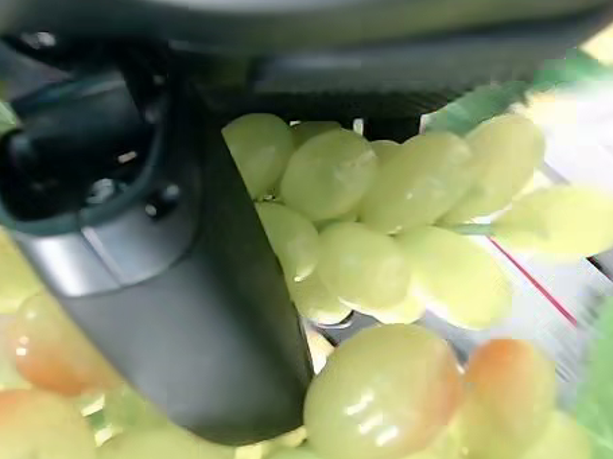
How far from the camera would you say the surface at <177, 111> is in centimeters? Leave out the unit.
5.6
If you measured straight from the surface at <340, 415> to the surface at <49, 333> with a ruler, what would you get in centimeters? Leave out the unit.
6.2
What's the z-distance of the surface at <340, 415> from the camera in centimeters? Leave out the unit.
8.0
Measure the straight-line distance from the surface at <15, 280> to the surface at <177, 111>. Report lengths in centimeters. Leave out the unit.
7.0
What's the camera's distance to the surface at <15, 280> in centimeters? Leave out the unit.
9.2
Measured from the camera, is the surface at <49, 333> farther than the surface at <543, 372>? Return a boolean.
False
